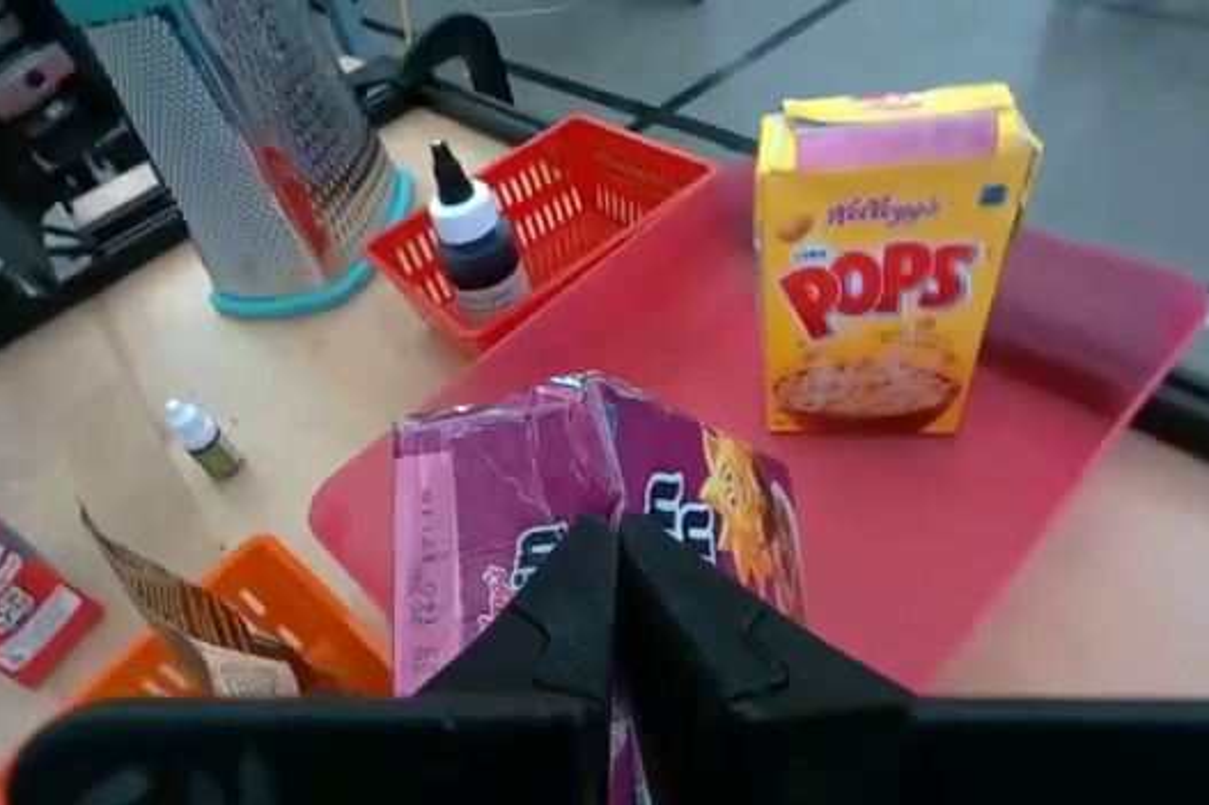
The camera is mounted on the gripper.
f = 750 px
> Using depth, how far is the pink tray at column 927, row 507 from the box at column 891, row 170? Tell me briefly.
Estimated: 12.8 cm.
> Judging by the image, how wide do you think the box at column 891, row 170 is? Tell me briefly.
Around 7.6 cm across.
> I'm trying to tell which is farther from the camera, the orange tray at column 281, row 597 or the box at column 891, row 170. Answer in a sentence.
The farther one is the orange tray.
